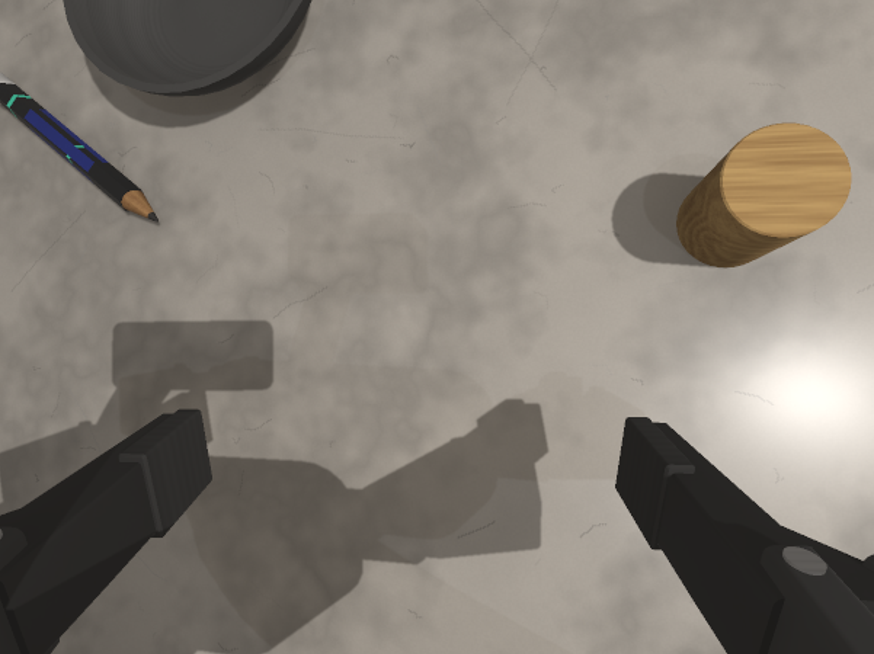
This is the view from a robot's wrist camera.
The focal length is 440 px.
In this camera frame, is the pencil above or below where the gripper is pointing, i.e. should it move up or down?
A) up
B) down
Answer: A) up
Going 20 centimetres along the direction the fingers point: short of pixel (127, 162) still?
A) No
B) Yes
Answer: A) No
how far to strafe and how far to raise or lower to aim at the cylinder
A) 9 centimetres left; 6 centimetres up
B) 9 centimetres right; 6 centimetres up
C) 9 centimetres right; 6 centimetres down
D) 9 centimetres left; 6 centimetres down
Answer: B) 9 centimetres right; 6 centimetres up
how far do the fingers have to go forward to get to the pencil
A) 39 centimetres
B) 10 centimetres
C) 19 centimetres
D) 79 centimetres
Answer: B) 10 centimetres
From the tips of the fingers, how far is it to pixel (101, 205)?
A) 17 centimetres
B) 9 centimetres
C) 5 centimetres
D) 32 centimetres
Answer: A) 17 centimetres
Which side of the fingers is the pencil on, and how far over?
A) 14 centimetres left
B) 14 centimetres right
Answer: A) 14 centimetres left
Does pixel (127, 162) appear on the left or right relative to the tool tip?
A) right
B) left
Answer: B) left
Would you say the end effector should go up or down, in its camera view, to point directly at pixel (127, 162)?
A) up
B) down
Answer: A) up
